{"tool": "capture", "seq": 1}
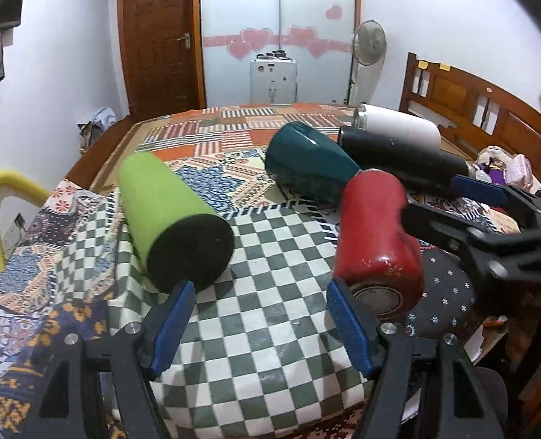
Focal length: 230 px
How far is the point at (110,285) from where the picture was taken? 14.5 cm.
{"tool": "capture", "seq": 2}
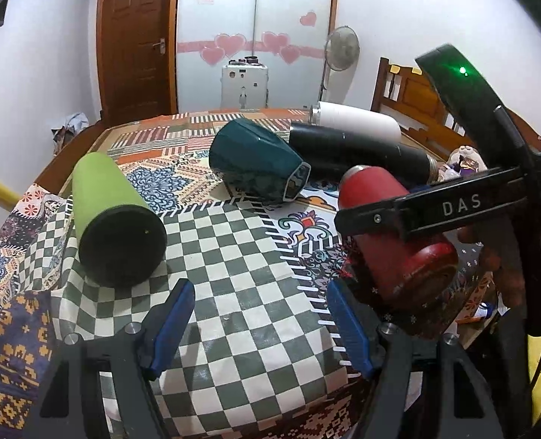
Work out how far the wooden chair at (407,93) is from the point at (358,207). 166.9 cm.
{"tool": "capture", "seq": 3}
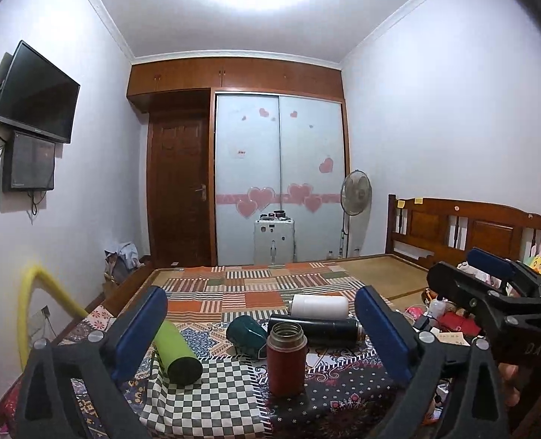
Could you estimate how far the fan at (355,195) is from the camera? 204.8 cm.
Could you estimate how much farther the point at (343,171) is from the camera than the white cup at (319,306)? 208.2 cm.
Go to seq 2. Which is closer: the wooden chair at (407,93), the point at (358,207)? The point at (358,207).
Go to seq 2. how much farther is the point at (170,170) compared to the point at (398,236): 16.7 cm.
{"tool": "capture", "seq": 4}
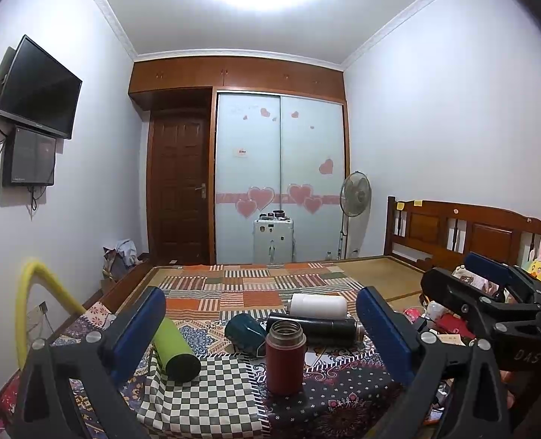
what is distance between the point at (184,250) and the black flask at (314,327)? 277.6 cm.
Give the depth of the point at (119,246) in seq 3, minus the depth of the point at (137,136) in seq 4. -72.7 cm.
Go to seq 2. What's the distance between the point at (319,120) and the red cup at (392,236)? 21.9 cm.
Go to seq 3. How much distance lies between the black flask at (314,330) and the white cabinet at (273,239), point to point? 167.9 cm.
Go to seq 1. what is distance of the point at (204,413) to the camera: 9.1 cm.
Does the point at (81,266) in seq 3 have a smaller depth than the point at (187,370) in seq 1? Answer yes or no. No.
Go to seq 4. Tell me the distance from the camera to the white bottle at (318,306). 49.5 cm.
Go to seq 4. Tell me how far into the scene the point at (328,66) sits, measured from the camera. 237.1 cm.
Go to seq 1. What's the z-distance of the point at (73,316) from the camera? 11.7 cm.
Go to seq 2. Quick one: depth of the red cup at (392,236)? 12.5 cm.
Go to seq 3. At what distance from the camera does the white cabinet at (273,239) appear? 210.7 cm.
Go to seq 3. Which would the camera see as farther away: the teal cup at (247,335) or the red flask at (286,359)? The teal cup.
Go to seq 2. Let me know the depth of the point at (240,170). 21.6 cm.
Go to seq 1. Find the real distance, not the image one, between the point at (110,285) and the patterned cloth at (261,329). 12.3 cm.
